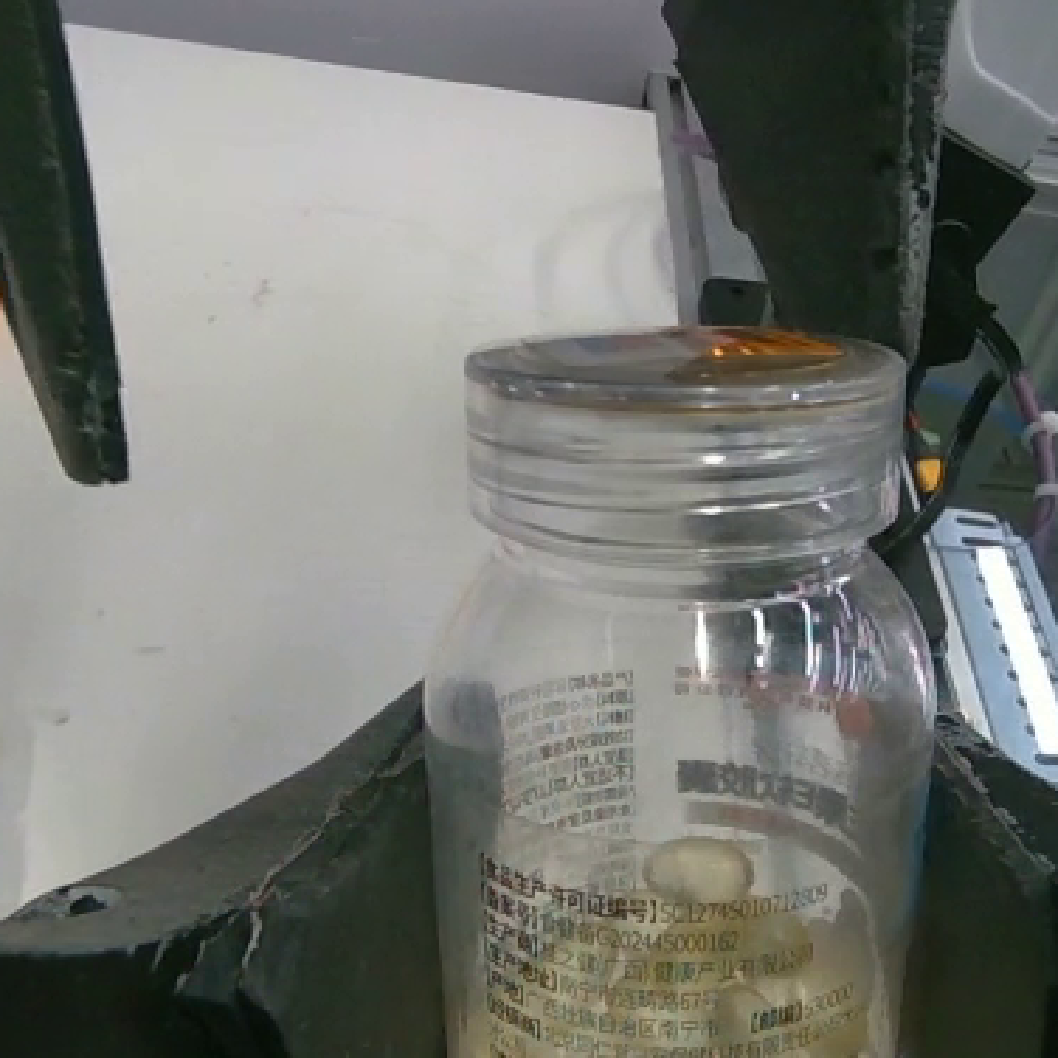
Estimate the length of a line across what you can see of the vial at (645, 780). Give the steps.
Actual size ≈ 4.7 cm
Edge pixels: (431, 780), (927, 780)
Size in the image = 927 - 431 = 496 px
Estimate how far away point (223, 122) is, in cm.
50.5
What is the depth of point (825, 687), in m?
0.10
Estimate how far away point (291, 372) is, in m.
0.40
